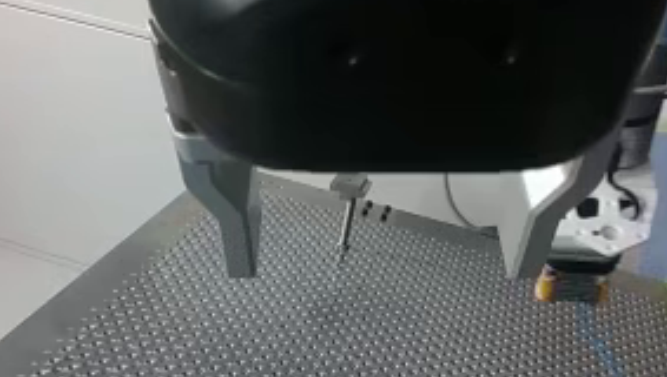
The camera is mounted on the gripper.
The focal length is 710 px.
Query: Say the depth of point (88,149). Measure in m.
Result: 1.82
Query: Say the depth of point (36,88). Measure in m.
Result: 1.79
Query: Checking: how far is point (630,281) from my camera right now? Measure in m.
Result: 1.02
Query: Give me the depth of point (628,312). Measure in m.
Result: 0.94
